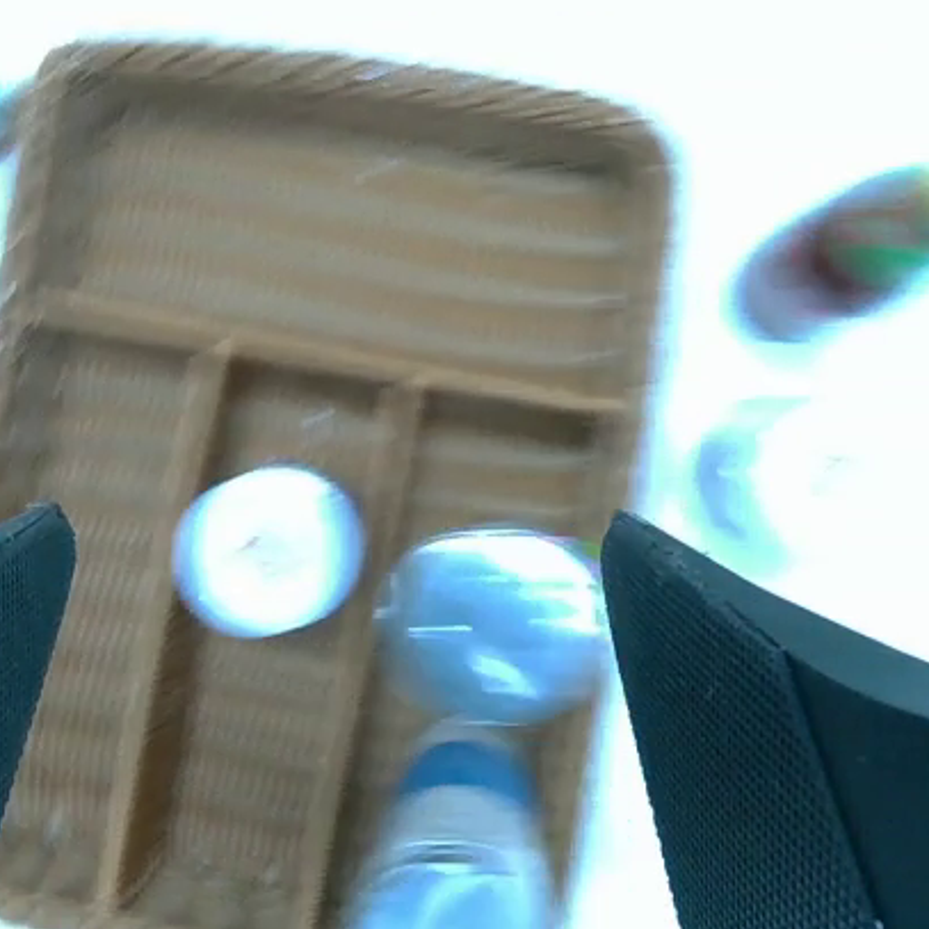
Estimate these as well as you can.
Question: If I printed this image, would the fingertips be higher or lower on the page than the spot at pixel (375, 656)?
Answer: Higher.

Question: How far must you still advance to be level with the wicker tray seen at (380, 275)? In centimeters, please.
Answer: 24 centimeters.

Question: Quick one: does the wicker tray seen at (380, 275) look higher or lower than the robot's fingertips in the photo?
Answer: Higher.

